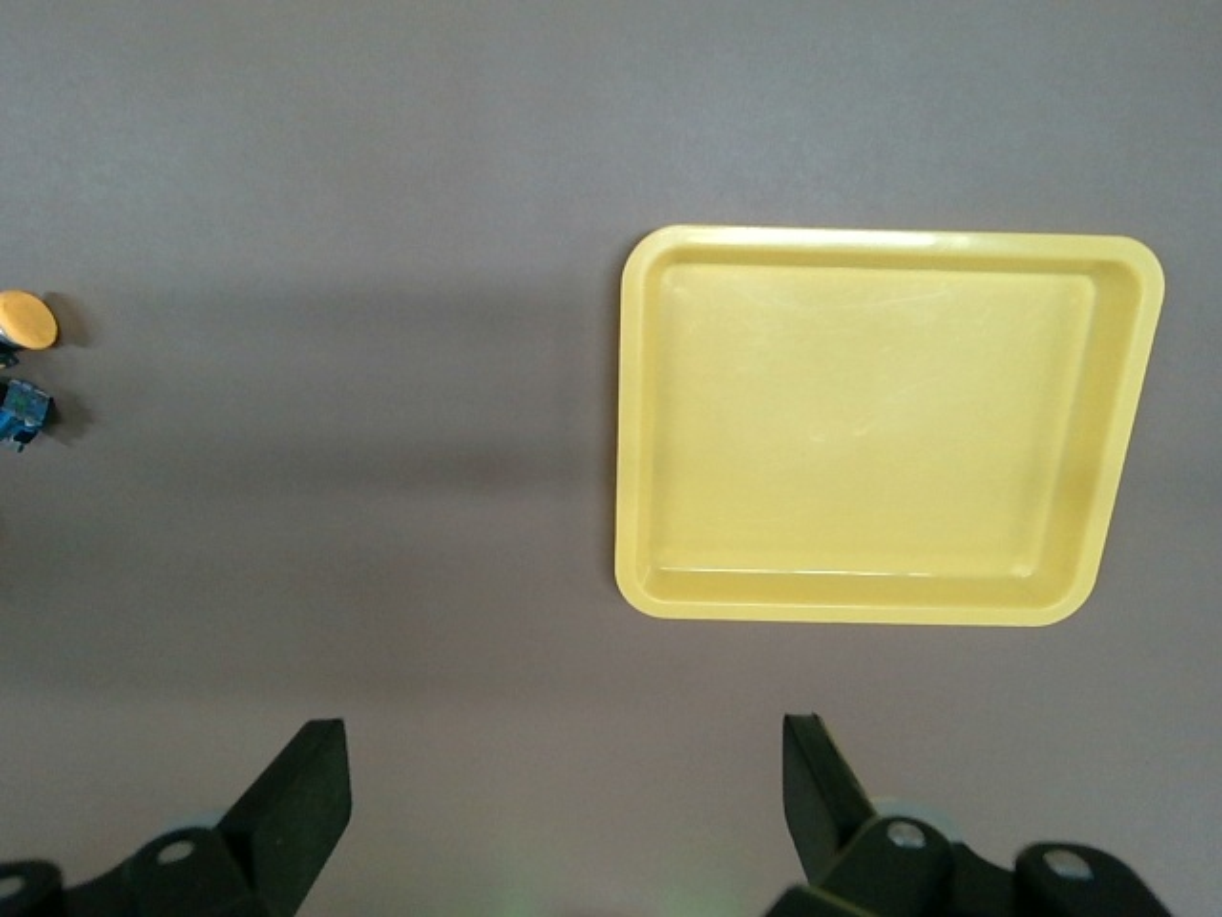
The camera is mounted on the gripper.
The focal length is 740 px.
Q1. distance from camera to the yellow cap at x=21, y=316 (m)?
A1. 0.462

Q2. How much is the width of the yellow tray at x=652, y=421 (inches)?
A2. 13.1

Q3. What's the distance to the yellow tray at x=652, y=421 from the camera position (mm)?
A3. 497

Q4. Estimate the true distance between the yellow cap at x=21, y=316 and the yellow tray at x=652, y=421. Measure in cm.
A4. 40.6

